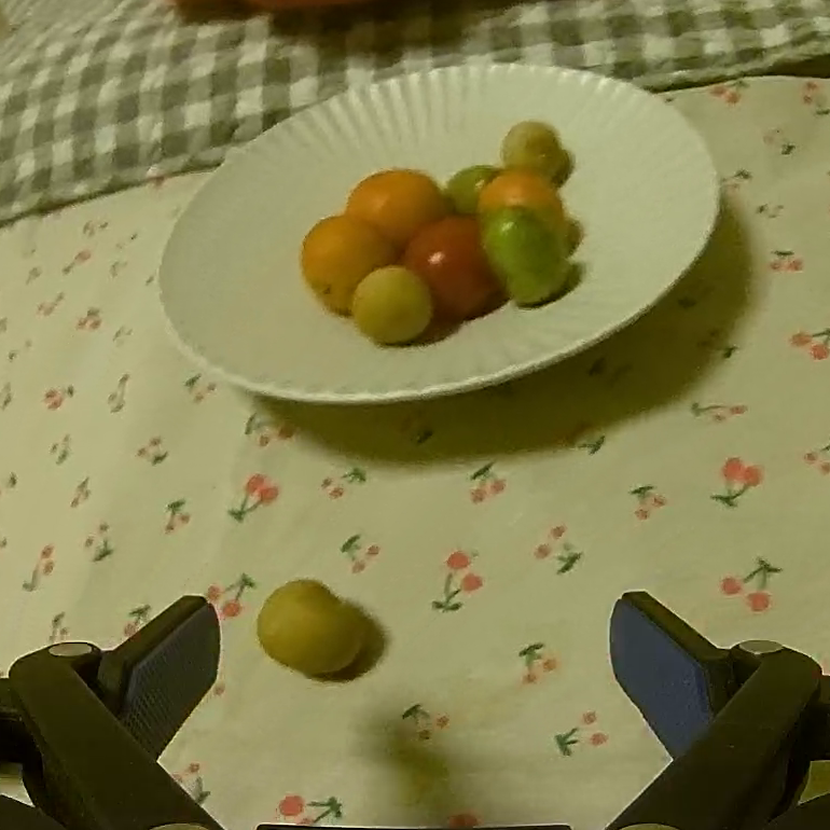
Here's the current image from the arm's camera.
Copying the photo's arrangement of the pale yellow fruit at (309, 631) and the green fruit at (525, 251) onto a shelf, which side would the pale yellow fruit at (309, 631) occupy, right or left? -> left
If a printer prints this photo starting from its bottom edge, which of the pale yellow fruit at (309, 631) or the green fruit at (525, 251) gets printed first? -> the pale yellow fruit
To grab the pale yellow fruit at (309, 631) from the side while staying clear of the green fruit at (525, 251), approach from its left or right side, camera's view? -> left
